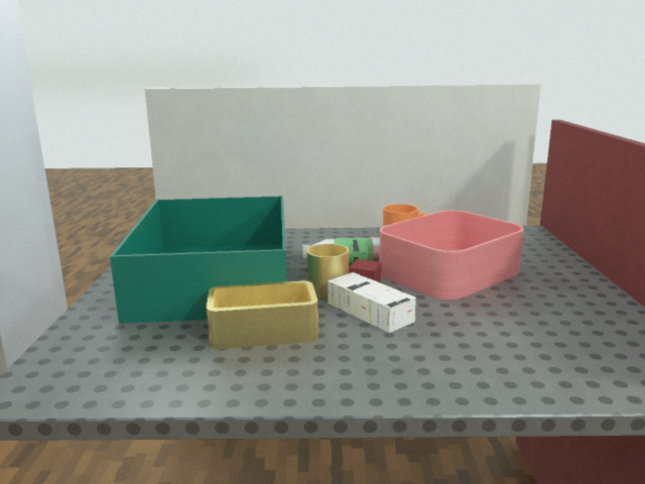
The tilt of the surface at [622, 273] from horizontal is 90°.
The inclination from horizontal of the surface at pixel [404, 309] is 89°.
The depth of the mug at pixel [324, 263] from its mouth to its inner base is 7.4 cm.
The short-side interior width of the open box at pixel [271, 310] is 7.3 cm.
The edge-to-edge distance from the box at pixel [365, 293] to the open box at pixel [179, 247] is 6.8 cm.
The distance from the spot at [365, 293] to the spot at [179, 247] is 51.1 cm.
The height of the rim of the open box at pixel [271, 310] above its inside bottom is 5.1 cm.
